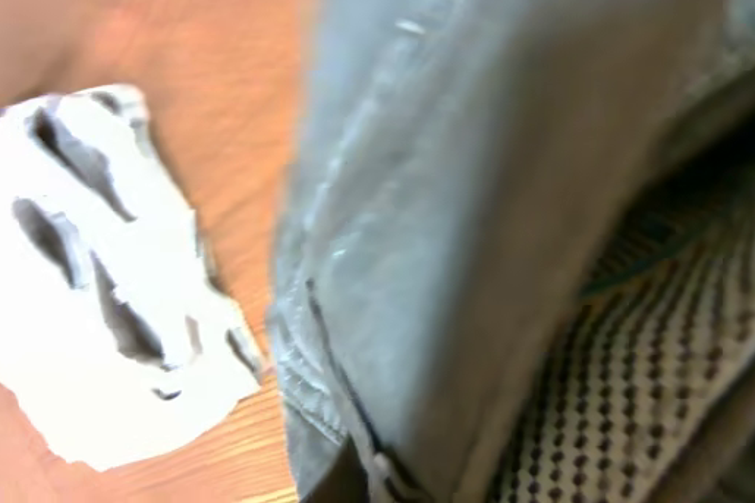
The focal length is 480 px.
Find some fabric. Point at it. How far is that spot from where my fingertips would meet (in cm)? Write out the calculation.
Where the fingertips would meet: pixel (438, 410), depth ≈ 9.5 cm
Fabric: pixel (113, 342), depth ≈ 33.3 cm
Forward = object depth − fingertip depth = 33.3 − 9.5 = 23.8 cm
Right of the fingertips ≈ -23.2 cm
Down from the fingertips ≈ 3.8 cm
Total distance = √(forward² + right² + down²) = √(23.8² + (-23.2)² + 3.8²) = 33.5 cm
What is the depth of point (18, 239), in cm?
33.0
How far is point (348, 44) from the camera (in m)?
0.262
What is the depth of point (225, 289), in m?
0.355
